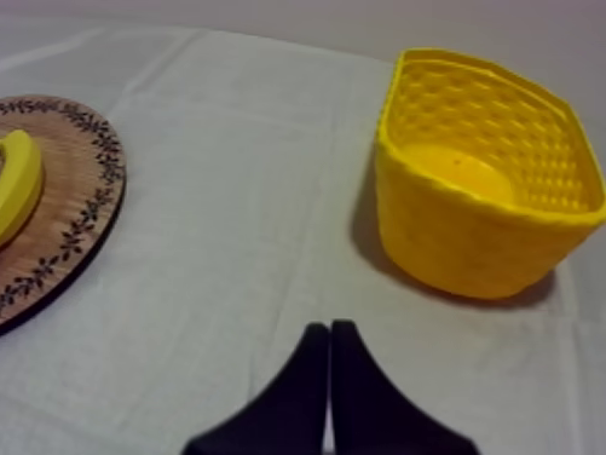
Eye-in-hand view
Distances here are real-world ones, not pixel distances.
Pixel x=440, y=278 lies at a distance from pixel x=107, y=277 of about 0.24 metres.
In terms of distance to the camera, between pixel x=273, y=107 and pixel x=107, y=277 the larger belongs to pixel x=273, y=107.
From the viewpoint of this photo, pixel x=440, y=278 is 0.33 metres away.
